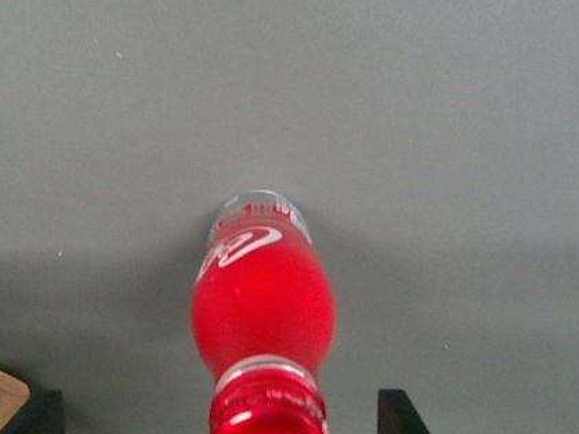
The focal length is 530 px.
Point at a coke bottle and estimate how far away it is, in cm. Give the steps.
Position in the image: (261, 293)
Edge pixels: (198, 346), (328, 346)
Size in the image = 328 − 198 = 130 px
Physical size ≈ 3.9 cm
Depth = focal length × physical size ÷ size in the image = 530 × 3.9 ÷ 130 = 15.9 cm
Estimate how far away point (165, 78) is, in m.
0.274
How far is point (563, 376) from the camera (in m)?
0.321
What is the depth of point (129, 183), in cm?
28.6
